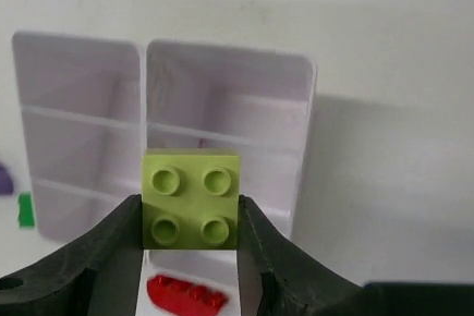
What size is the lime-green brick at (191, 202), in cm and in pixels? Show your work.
Actual span ~ 3.2 cm
Edge pixels: (191, 150), (191, 248)
Apparent span = 248 - 150 = 98 px
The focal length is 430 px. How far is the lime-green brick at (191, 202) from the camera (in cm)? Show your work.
Depth = focal length * actual span / apparent span = 430 * 3.2 / 98 = 14.0 cm
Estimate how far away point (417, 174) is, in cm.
31.9
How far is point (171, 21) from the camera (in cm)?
38.4
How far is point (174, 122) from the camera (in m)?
0.300
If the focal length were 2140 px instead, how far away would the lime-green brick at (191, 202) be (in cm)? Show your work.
Depth = focal length * actual span / apparent span = 2140 * 3.2 / 98 = 69.9 cm
